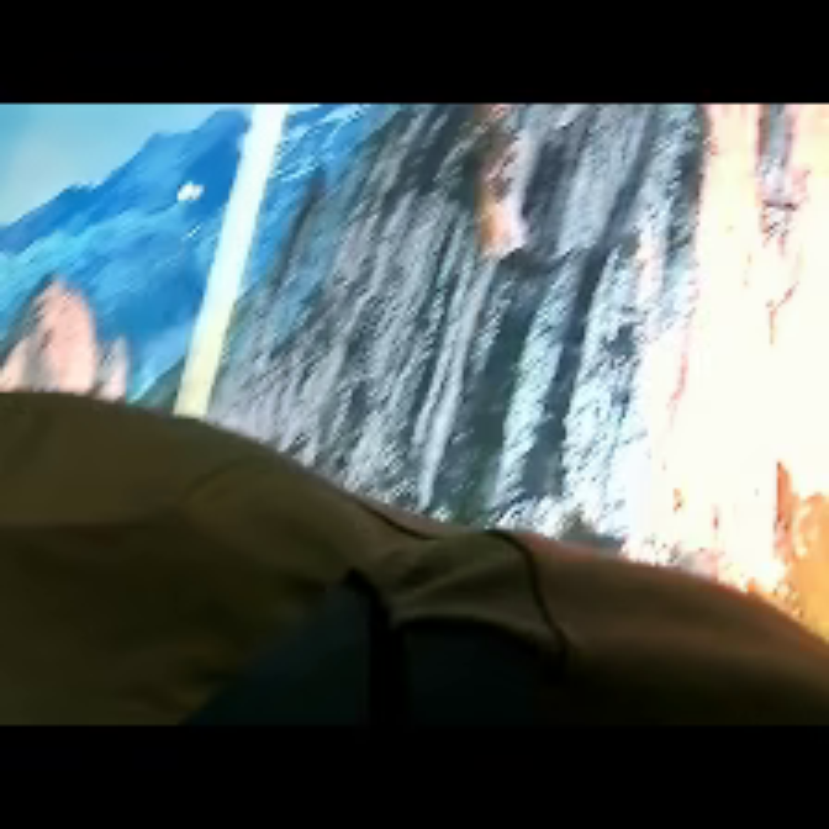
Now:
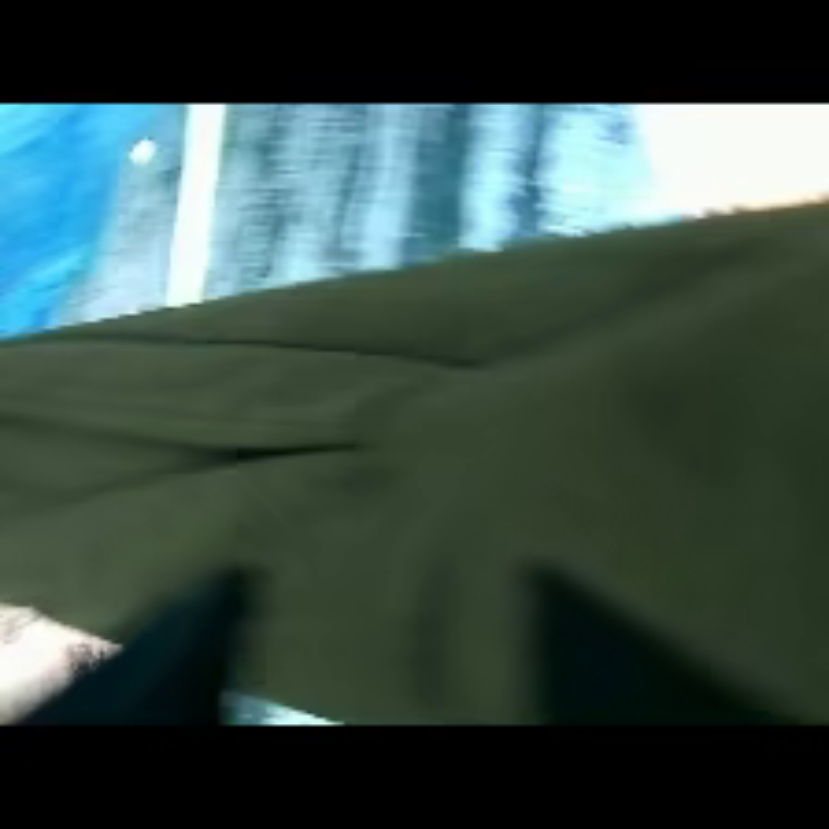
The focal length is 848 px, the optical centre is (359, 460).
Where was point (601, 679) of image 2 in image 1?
on the gripper
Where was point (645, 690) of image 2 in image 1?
on the gripper
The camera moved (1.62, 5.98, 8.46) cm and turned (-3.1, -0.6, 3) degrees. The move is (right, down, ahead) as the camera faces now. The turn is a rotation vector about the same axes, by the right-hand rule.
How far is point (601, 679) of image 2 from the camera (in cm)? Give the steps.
In image 1: it moves with the camera, so can't triangulate
Estimated depth ~ 11.2 cm
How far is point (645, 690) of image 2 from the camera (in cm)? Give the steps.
In image 1: it moves with the camera, so can't triangulate
Estimated depth ~ 10.8 cm
